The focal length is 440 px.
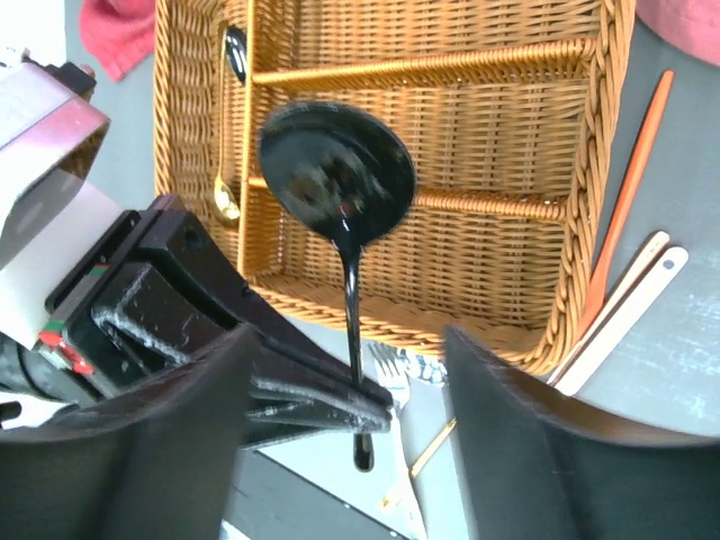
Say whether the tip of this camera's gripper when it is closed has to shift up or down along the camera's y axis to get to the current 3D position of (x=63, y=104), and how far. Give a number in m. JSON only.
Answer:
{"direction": "up", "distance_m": 0.064}

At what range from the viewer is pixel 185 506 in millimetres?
85

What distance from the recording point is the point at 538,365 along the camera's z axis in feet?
0.853

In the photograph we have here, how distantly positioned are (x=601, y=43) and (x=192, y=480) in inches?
10.32

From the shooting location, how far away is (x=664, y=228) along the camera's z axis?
0.270m

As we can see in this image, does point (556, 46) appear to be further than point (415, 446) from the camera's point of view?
No

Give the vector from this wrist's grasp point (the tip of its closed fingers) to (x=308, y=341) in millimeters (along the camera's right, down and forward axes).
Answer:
(-18, 8, 35)

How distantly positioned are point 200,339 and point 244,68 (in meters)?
0.329

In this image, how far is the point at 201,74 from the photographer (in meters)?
0.444

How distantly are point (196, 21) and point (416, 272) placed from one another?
329mm

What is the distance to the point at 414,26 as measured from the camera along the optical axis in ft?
1.092

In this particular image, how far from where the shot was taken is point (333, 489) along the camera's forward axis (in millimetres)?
447

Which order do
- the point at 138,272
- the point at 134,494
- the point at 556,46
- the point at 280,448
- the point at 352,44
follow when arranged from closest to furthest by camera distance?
the point at 134,494
the point at 138,272
the point at 556,46
the point at 352,44
the point at 280,448

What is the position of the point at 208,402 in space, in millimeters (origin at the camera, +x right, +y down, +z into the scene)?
(-34, 29, 97)

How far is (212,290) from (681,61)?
29.1cm

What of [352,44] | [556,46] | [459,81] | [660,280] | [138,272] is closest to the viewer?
[138,272]

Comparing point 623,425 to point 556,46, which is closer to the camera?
point 623,425

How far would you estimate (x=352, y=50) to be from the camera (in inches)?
14.39

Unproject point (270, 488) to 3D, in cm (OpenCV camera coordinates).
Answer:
(-10.1, 24.3, 49.5)

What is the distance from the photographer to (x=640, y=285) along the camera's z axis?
274 millimetres

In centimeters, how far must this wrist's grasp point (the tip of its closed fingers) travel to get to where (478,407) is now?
5.6

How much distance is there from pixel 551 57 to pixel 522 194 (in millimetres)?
92

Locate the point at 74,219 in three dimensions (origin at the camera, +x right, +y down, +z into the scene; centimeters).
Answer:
(-9.5, -1.8, 14.6)

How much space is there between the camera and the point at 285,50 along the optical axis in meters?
0.384

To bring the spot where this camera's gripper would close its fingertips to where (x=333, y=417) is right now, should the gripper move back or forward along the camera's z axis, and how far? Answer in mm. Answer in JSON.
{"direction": "forward", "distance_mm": 37}

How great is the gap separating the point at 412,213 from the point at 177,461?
0.296m

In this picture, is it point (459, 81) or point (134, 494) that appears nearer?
point (134, 494)
